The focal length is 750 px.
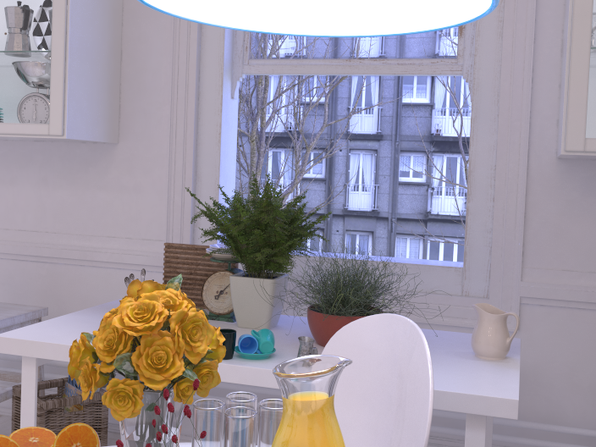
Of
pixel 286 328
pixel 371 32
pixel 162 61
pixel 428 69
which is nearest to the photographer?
pixel 371 32

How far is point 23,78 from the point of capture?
9.52ft

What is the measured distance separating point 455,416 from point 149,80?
6.04 ft

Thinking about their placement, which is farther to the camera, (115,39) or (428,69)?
(115,39)

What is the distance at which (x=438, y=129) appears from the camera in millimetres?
6129

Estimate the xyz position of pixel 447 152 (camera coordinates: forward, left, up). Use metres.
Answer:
(6.12, -1.22, 0.58)

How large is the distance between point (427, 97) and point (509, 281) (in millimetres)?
3585

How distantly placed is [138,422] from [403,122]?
5.34 m

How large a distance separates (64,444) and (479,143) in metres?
2.04

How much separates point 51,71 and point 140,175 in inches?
22.9

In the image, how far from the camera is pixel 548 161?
2.73 meters

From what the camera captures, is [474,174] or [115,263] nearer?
[474,174]

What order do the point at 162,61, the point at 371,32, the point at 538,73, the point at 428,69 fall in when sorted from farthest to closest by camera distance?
the point at 162,61, the point at 428,69, the point at 538,73, the point at 371,32

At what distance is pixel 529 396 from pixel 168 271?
1.43m

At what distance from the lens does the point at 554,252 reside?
2.74 m

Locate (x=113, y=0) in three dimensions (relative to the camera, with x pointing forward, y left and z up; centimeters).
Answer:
(313, 77, 94)

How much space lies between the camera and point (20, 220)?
3407mm

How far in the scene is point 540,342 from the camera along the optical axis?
9.11ft

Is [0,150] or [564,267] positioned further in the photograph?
[0,150]

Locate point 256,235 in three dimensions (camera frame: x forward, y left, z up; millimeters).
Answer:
(2451, 137, -40)

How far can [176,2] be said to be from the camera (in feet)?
4.25

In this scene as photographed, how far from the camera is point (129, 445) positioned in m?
1.12

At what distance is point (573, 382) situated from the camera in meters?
2.75
